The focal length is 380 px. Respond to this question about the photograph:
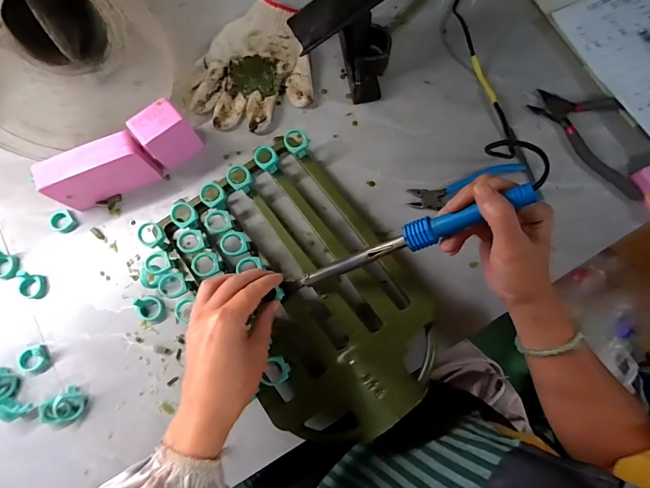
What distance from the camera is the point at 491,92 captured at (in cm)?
49.6

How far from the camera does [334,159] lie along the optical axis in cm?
48.5

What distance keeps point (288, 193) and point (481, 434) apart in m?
0.322

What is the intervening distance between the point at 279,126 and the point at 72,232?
0.281m

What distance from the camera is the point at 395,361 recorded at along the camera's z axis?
0.377 metres

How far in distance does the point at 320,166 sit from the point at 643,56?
0.477 metres

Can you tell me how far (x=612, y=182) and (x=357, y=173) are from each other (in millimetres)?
320

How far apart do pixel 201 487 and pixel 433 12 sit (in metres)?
0.621

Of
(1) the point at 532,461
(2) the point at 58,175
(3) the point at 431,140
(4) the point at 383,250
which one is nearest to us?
(1) the point at 532,461

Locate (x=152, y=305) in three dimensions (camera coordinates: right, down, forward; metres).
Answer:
(-0.196, 0.070, 0.450)

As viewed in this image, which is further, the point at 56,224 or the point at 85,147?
the point at 56,224

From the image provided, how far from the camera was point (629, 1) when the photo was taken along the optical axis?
52.8cm

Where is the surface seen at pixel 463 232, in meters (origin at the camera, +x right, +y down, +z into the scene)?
(0.126, -0.010, 0.337)

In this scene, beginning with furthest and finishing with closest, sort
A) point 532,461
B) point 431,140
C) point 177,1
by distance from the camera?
1. point 177,1
2. point 431,140
3. point 532,461

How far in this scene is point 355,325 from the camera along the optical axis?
1.291 feet

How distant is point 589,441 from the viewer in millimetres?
349

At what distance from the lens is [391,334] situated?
387mm

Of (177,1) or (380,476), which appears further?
(177,1)

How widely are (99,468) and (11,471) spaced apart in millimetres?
91

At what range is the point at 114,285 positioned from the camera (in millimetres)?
464

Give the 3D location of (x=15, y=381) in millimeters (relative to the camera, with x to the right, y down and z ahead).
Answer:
(-338, 152, 441)

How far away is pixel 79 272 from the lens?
1.541 ft

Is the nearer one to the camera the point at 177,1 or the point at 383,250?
the point at 383,250
